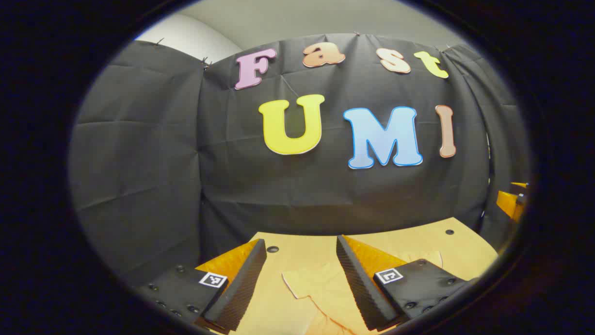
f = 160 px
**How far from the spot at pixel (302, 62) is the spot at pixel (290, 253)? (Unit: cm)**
Best guess: 125.6 cm.

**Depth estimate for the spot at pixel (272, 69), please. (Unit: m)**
It's about 0.867 m away.

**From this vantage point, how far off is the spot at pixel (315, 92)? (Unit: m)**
About 0.791 m.

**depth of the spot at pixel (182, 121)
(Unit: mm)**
About 857 mm from the camera.

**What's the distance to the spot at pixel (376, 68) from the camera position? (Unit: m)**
It's roughly 0.653 m from the lens.

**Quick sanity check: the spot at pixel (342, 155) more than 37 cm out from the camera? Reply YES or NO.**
YES

